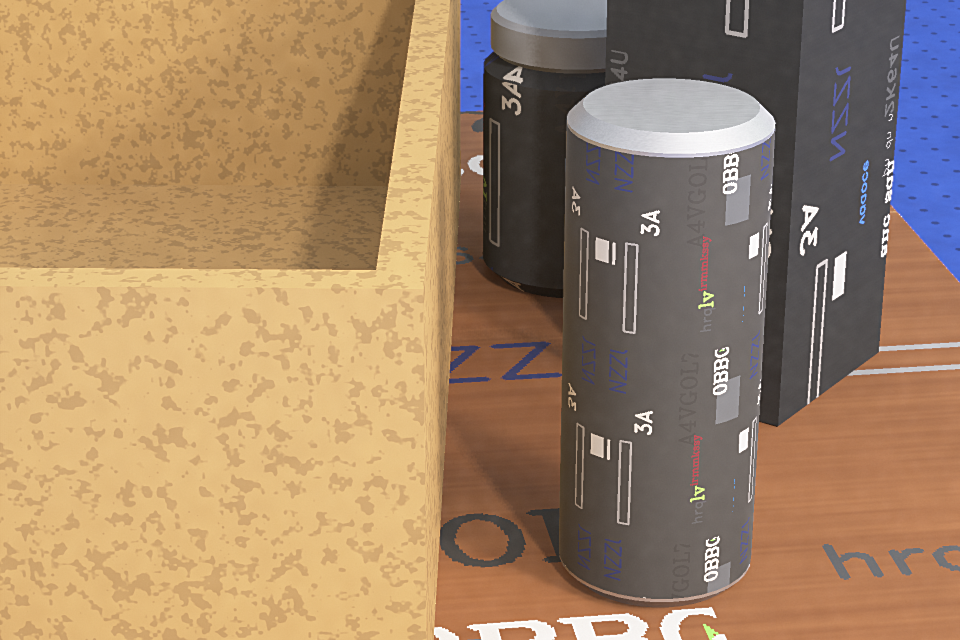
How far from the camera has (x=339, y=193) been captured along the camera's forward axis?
89.6 cm

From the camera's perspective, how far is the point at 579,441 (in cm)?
59.8

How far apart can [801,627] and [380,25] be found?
0.362 m

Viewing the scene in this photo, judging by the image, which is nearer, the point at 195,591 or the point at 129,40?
the point at 195,591

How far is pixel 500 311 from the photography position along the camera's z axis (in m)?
0.795

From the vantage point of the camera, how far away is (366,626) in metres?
0.534

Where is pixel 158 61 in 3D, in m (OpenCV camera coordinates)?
(-0.126, -0.101, 0.885)

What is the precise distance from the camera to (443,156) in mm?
657

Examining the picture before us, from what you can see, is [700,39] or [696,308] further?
[700,39]

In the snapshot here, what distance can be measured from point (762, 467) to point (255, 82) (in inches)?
11.82

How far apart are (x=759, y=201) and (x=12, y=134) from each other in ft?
1.369

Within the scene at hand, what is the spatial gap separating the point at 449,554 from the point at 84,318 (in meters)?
0.167

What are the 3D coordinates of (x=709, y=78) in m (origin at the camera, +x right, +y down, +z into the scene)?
(0.069, -0.073, 0.682)

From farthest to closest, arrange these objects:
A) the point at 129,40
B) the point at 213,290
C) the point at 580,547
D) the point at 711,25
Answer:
the point at 129,40 > the point at 711,25 > the point at 580,547 > the point at 213,290

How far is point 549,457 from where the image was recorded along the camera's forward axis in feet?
2.266

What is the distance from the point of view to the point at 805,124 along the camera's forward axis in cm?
67.5

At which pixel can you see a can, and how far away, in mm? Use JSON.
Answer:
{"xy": [663, 337], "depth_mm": 573}

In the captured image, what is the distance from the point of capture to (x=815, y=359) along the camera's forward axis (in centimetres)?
72.0
